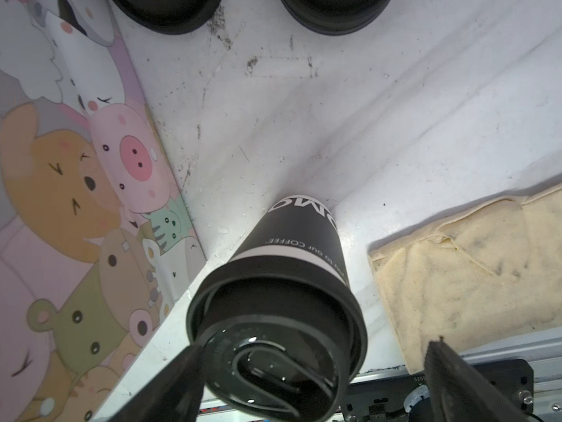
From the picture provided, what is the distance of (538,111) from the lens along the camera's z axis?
172mm

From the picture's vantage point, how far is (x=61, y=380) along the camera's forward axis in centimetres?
12.1

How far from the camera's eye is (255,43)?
191 millimetres

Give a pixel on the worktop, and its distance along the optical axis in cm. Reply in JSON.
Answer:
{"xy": [388, 102], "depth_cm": 18.8}

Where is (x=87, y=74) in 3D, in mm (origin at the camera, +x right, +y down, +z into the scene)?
(-112, -76, 169)

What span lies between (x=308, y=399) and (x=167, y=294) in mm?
126

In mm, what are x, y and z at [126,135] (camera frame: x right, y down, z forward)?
(-102, -48, 189)

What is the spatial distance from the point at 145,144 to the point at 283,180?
0.10 metres

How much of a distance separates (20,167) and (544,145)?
0.32 meters

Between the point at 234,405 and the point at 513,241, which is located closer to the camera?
the point at 234,405

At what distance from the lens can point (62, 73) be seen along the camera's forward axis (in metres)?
0.15

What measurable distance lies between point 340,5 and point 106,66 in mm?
153

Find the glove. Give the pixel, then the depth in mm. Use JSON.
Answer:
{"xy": [529, 256], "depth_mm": 197}

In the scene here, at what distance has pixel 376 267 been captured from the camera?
222 mm

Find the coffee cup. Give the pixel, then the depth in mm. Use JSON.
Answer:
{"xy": [299, 240], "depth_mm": 126}

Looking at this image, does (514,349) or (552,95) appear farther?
(514,349)

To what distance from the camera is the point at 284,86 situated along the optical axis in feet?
0.65

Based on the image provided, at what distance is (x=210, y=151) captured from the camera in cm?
22.2

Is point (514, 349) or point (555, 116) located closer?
point (555, 116)

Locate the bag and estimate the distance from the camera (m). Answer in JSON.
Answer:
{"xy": [46, 184], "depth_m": 0.131}

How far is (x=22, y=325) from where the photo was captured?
111 mm
